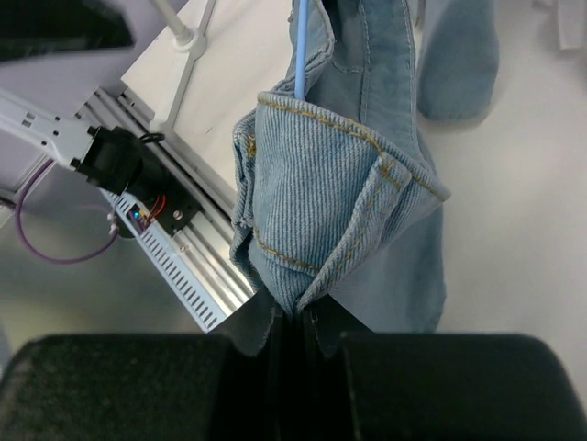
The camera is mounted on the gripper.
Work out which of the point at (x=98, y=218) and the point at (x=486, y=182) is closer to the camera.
point at (x=486, y=182)
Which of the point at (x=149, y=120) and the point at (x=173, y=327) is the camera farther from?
point at (x=149, y=120)
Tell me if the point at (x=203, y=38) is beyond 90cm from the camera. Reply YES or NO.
NO
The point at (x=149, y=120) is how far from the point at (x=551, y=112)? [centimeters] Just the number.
64.7
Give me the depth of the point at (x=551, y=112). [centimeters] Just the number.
42.1
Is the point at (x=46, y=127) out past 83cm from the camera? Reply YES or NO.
NO
